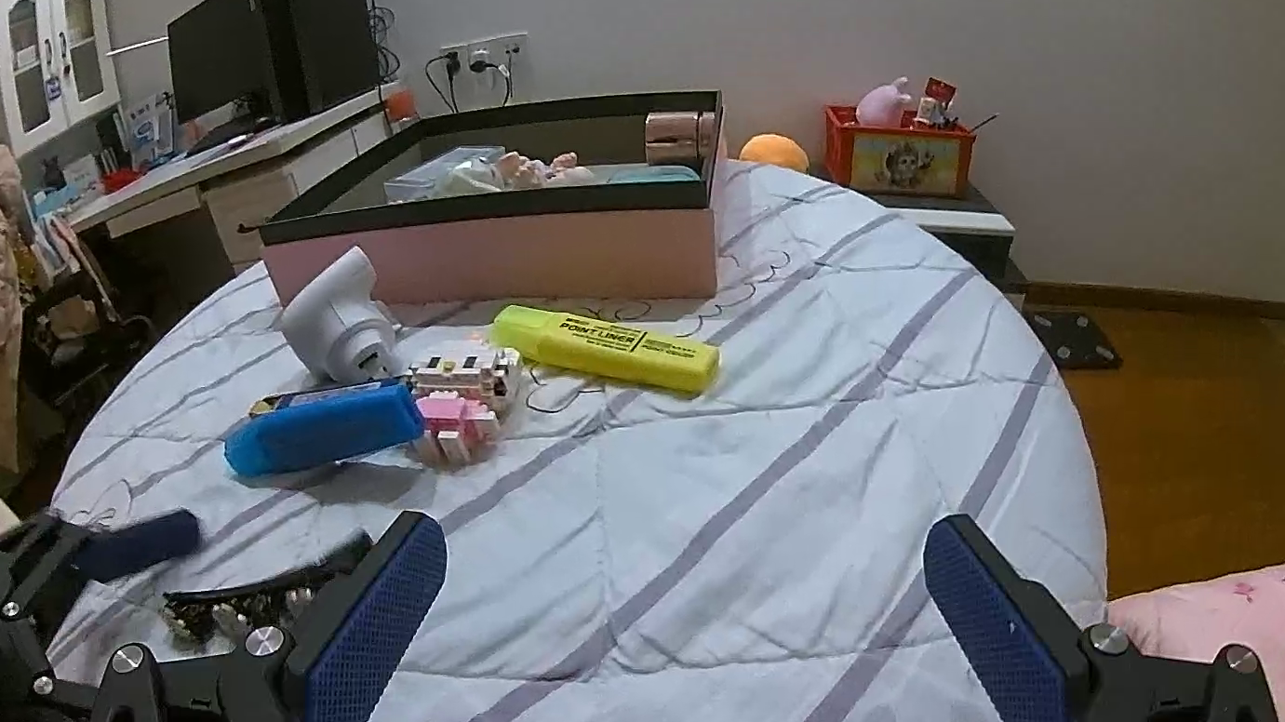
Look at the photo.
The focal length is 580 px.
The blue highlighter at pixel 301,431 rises 31mm from the bed.
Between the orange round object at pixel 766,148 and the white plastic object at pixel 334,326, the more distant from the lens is the orange round object.
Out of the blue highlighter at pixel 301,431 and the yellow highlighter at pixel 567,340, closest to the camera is the blue highlighter.
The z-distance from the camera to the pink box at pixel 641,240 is 264mm.
